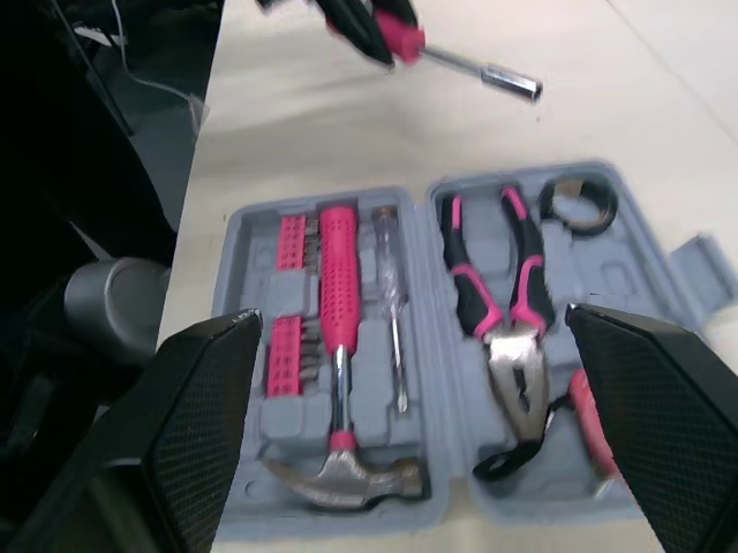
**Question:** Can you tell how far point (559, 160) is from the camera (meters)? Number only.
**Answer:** 0.315

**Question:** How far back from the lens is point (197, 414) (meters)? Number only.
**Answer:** 0.067

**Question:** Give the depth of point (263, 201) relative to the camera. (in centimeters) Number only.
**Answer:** 32.6

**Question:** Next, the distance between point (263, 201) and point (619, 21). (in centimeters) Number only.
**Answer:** 38.2

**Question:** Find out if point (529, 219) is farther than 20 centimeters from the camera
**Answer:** Yes.

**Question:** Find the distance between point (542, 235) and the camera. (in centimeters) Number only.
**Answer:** 26.3

